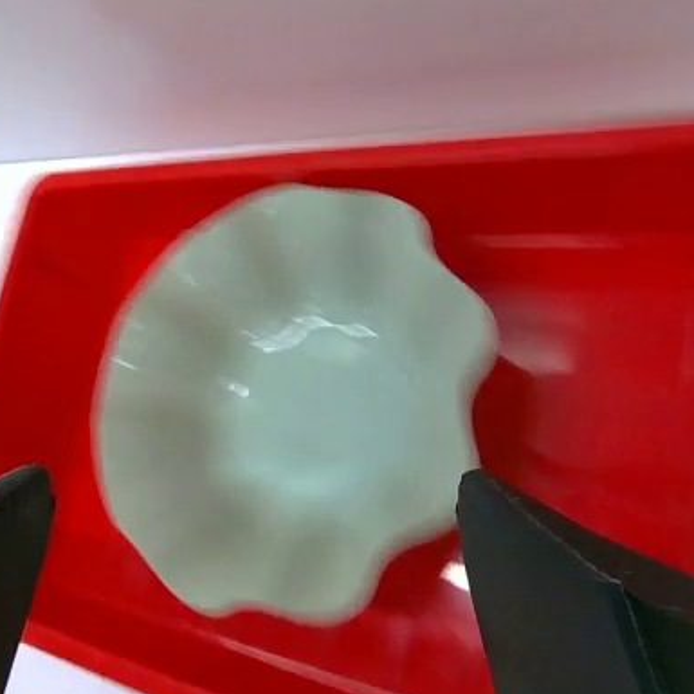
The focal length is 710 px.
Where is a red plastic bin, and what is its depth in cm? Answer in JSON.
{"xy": [660, 399], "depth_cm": 32.9}
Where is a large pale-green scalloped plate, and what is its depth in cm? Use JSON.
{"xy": [291, 388], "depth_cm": 39.4}
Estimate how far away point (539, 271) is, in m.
0.37
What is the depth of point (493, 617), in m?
0.12
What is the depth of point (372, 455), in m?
0.36
